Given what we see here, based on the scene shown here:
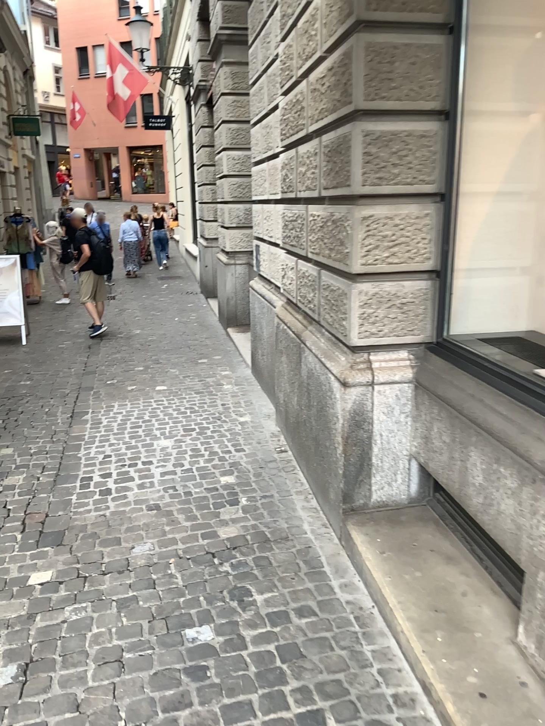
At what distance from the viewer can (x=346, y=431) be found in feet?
9.12

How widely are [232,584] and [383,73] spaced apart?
2.16 m

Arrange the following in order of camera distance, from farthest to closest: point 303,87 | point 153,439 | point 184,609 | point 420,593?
point 153,439 > point 303,87 > point 184,609 > point 420,593

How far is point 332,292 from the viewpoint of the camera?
2891mm

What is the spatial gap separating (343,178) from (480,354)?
988 millimetres

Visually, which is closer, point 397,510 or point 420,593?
point 420,593

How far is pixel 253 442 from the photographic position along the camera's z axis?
4.05 m

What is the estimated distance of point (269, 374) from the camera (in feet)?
14.8

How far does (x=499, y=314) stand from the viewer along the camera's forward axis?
9.11ft

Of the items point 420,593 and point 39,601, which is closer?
point 420,593

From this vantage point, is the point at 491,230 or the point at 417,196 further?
the point at 491,230

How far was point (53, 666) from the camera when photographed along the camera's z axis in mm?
2035

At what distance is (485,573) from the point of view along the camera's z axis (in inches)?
86.5

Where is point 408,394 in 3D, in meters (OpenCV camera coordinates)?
(0.60, 0.17, 2.64)

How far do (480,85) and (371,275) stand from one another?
89cm

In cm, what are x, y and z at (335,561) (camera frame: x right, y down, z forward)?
(28, 90, 262)

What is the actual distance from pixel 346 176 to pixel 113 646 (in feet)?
6.87

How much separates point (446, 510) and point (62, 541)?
180 cm

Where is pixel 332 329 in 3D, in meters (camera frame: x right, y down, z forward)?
(0.30, -0.13, 2.94)

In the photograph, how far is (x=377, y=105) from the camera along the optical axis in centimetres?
243

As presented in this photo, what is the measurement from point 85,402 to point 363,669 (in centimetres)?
344

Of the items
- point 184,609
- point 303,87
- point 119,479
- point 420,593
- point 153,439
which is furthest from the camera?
point 153,439

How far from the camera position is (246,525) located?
3012mm
